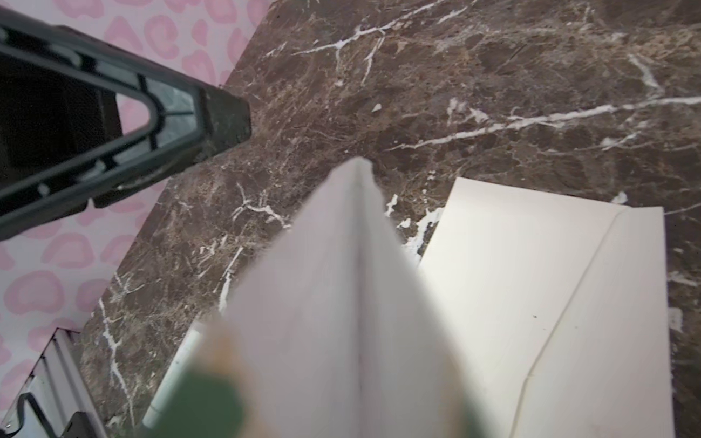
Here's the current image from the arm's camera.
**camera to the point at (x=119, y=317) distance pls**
~49.0 cm

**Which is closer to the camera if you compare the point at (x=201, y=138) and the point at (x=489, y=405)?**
the point at (x=201, y=138)

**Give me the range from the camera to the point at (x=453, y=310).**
~23.4 cm

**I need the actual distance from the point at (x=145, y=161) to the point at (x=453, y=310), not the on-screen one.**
~19.3 cm

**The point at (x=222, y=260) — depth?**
~41.2 cm

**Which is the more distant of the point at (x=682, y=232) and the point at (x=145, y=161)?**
the point at (x=682, y=232)

